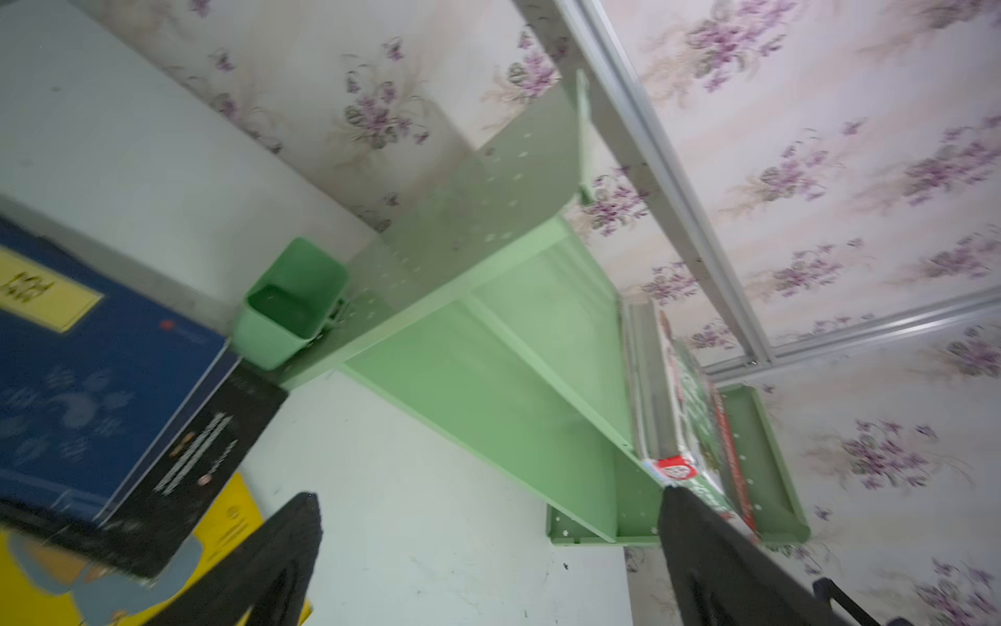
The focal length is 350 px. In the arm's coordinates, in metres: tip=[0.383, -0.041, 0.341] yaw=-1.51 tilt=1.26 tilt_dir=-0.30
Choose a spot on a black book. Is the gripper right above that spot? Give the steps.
Black book: at (199, 460)
Where the gripper would land: (187, 556)
Error right in the picture ≈ -0.023 m (measured in the arm's xy plane; from this camera angle, the point appears right of the landing spot)
Error up in the picture ≈ 0.059 m
Picture right, in the arm's axes = (cos(yaw), sin(yaw)) = (cos(-1.51), sin(-1.51)) = (0.061, -0.998)
Picture up, in the arm's axes = (-sin(yaw), cos(yaw)) = (0.998, 0.061)
Move = error right × picture right + error up × picture up = -0.023 × (0.061, -0.998) + 0.059 × (0.998, 0.061) = (0.057, 0.027) m
New position = tip + move = (0.383, -0.041) + (0.057, 0.027) = (0.440, -0.014) m
Distance to move = √(0.057² + 0.027²) = 0.063 m
Lined up (within 0.02 m)? 0.063 ≥ 0.02, so no
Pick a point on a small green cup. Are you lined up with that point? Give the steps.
Small green cup: at (292, 303)
Where the gripper would land: (187, 556)
Error right in the picture ≈ 0.000 m
Error up in the picture ≈ 0.222 m
Picture right, in the arm's axes = (cos(yaw), sin(yaw)) = (cos(-1.51), sin(-1.51)) = (0.061, -0.998)
Picture up, in the arm's axes = (-sin(yaw), cos(yaw)) = (0.998, 0.061)
Move = error right × picture right + error up × picture up = 0.000 × (0.061, -0.998) + 0.222 × (0.998, 0.061) = (0.222, 0.014) m
New position = tip + move = (0.383, -0.041) + (0.222, 0.014) = (0.605, -0.027) m
Distance to move = √(0.222² + 0.014²) = 0.222 m
Lined up (within 0.02 m)? 0.222 ≥ 0.02, so no
